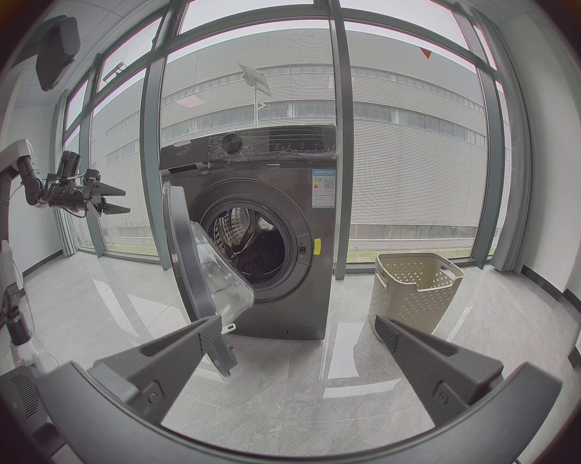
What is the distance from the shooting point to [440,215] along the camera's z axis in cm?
100.6

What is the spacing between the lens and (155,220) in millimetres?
1129

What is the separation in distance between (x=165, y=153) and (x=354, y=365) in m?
1.05

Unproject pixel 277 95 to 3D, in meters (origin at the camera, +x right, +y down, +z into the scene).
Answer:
(-0.093, -0.909, 0.904)

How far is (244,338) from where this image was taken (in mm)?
671

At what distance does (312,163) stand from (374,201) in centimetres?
79.0

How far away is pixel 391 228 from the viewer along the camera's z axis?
1.09 m

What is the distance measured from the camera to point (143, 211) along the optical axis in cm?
124.4

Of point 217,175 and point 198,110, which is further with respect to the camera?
point 198,110

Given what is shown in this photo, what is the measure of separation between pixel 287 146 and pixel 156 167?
1.31m

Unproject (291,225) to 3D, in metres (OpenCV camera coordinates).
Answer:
(0.004, -0.019, 0.498)

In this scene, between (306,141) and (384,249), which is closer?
(306,141)

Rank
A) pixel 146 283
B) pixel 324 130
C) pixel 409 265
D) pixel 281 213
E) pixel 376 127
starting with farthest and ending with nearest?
pixel 146 283 > pixel 376 127 > pixel 409 265 > pixel 281 213 > pixel 324 130

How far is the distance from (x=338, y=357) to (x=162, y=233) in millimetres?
1533

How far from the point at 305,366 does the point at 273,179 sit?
69.6 centimetres

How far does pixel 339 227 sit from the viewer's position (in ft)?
3.32

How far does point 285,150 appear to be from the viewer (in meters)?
0.41

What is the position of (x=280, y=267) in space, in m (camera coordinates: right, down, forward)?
(-0.040, 0.136, 0.624)

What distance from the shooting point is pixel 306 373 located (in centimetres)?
50.9

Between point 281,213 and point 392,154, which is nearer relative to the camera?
point 281,213

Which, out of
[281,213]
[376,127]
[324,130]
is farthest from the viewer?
[376,127]

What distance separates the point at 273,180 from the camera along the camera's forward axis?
1.472 ft

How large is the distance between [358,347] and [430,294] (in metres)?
0.38
